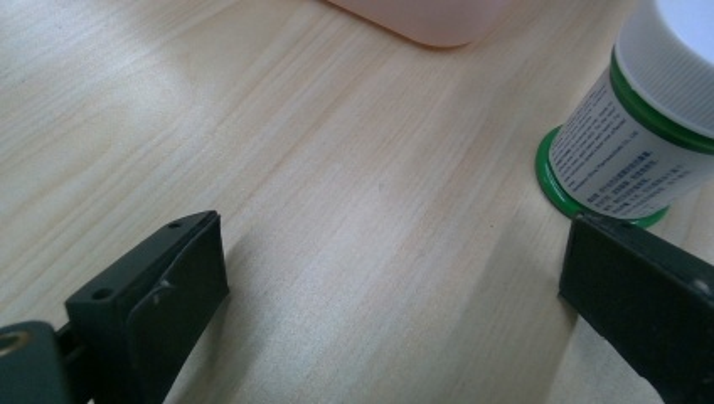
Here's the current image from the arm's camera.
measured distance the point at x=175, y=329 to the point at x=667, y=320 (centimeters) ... 9
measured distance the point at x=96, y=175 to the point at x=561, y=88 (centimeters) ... 16
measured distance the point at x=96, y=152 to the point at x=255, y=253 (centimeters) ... 6
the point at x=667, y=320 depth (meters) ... 0.06
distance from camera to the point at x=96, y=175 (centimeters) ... 11
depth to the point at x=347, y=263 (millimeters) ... 101
